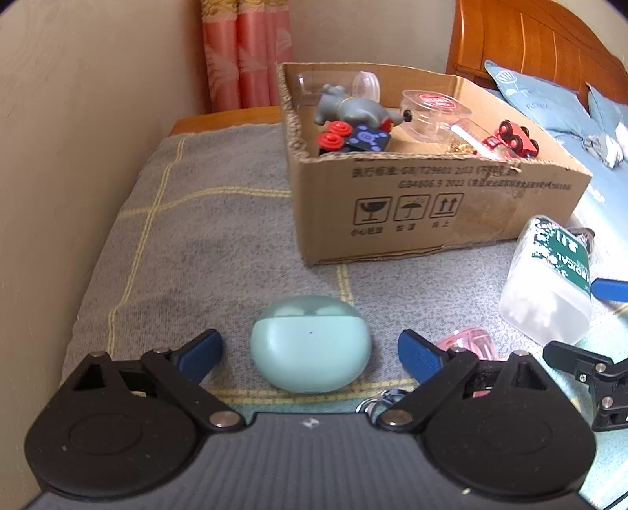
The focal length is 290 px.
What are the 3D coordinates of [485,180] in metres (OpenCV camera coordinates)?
(0.104, -0.049, 0.146)

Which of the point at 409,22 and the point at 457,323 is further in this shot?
the point at 409,22

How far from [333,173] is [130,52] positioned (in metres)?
0.314

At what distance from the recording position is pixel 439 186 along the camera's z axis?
0.147m

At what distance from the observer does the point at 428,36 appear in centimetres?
92.5

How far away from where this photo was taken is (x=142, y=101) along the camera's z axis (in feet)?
0.914

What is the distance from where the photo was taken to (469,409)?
0.187 feet

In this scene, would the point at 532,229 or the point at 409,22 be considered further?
the point at 409,22

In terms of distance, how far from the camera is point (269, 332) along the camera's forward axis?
13.1cm

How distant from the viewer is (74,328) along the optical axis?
15.3 centimetres

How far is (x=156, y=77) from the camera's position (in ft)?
1.002

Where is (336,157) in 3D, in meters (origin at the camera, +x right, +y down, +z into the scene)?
(0.012, -0.048, 0.126)

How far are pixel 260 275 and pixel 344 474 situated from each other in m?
0.144

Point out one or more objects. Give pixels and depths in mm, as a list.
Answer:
- mint earbud case (310, 345): 127 mm
- blanket (196, 235): 198 mm
- cardboard box (431, 212): 161 mm

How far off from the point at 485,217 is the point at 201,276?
0.193 metres

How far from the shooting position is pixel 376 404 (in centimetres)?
13.0

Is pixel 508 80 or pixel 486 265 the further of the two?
pixel 508 80

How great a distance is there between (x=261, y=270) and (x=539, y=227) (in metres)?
0.196
